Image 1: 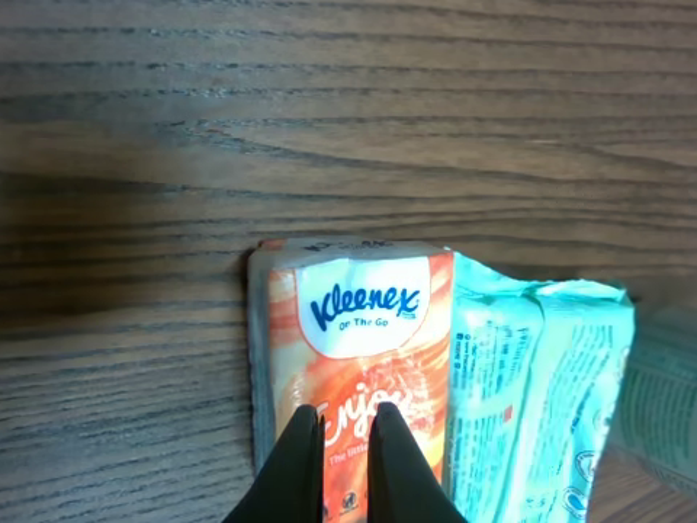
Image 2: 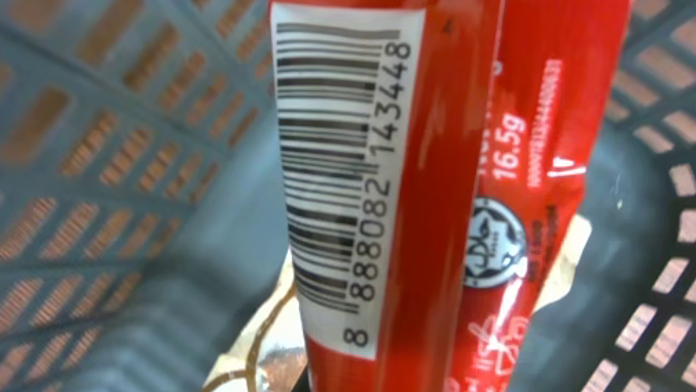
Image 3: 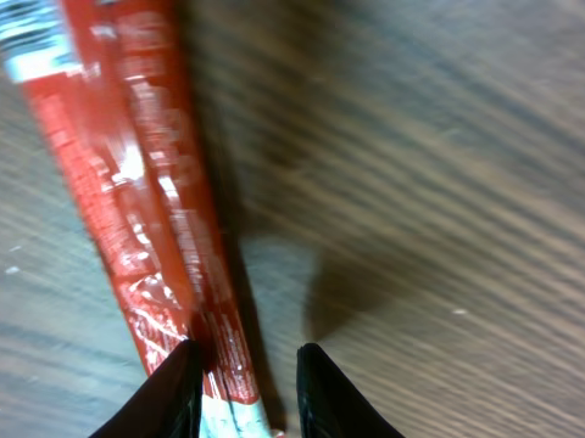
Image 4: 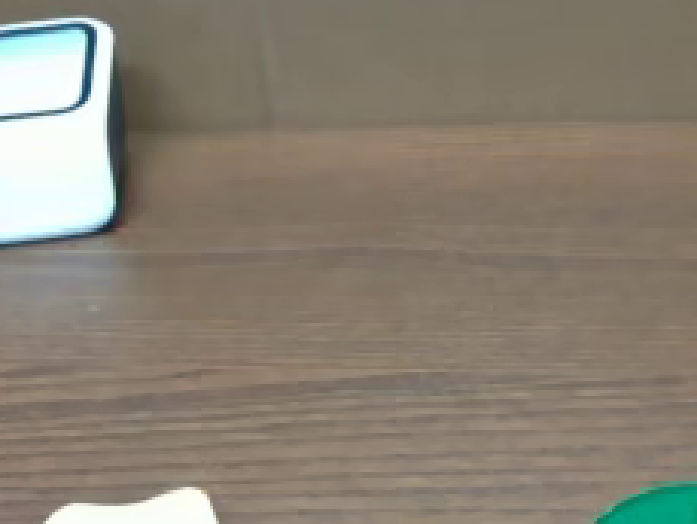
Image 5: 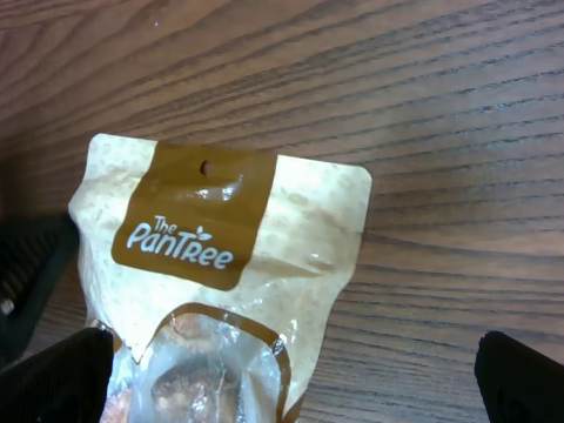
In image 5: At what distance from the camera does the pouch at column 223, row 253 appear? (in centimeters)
17.1 cm

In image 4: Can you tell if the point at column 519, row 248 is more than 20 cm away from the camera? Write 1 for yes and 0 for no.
1

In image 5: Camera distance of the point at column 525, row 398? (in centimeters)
7.4 cm

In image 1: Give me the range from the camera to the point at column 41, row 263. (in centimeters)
10.7 cm

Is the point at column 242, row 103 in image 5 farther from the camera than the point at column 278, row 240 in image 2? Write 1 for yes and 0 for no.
0

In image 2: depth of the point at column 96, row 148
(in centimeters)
16.4 cm

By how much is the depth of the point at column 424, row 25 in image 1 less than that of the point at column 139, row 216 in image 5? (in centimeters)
4.9 cm

